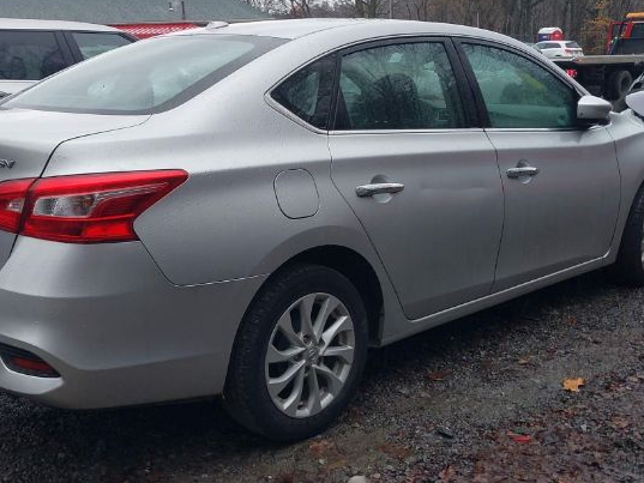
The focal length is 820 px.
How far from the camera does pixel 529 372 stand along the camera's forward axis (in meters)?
3.98

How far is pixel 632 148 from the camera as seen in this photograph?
4958 millimetres

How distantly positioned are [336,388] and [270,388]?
368mm

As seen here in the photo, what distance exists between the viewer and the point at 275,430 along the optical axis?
3.09m

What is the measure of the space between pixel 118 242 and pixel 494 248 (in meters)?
2.01

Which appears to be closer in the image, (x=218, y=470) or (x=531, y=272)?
(x=218, y=470)

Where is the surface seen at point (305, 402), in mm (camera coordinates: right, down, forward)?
(-67, 625, 3216)

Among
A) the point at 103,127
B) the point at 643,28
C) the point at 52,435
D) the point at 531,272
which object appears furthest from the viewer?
the point at 643,28

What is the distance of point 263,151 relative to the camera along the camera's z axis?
9.72 feet

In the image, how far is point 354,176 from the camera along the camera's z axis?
3237 mm

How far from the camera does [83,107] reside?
317 centimetres

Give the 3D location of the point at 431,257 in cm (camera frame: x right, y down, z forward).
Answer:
(47, 7, 360)

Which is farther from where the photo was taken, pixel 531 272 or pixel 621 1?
pixel 621 1

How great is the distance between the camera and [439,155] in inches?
143

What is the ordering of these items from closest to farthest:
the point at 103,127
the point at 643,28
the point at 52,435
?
the point at 103,127 < the point at 52,435 < the point at 643,28

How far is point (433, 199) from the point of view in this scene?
357cm

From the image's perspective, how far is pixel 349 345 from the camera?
3312 mm

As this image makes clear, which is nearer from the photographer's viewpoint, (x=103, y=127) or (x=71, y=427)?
(x=103, y=127)

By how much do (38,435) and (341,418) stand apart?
124 centimetres

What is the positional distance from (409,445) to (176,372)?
1023mm

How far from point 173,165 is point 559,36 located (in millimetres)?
45388

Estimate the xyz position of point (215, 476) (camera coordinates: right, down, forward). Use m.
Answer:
(-0.39, 0.86, 3.01)

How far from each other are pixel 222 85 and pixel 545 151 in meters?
1.94
